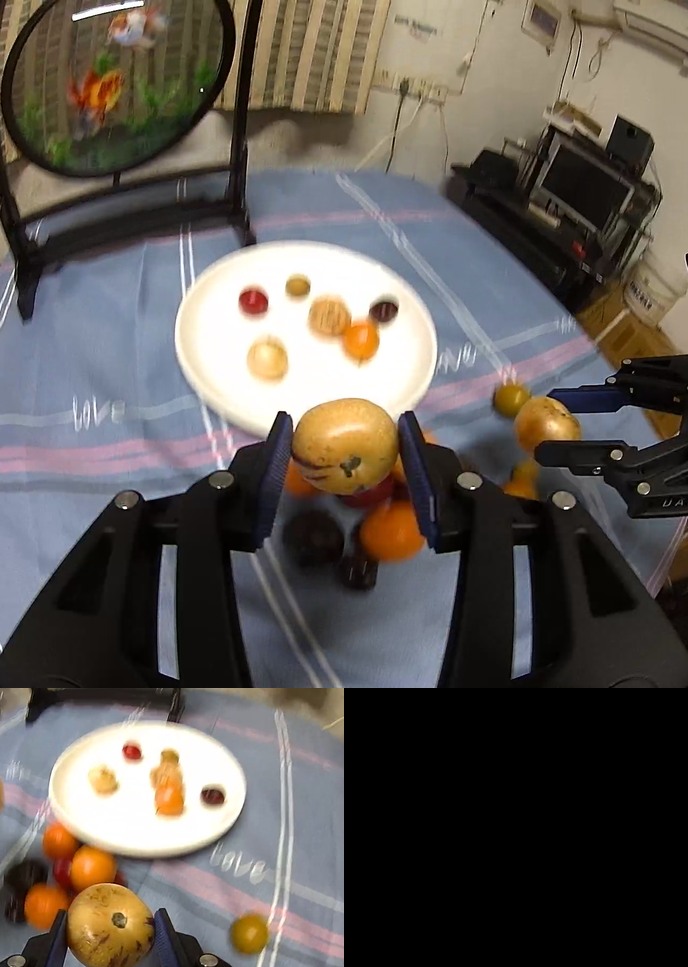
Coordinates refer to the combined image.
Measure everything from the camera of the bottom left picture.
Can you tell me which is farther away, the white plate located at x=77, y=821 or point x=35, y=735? The farther one is point x=35, y=735.
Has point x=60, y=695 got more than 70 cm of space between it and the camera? no
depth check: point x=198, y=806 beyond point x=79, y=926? yes
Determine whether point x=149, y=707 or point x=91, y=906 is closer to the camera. It's point x=91, y=906.
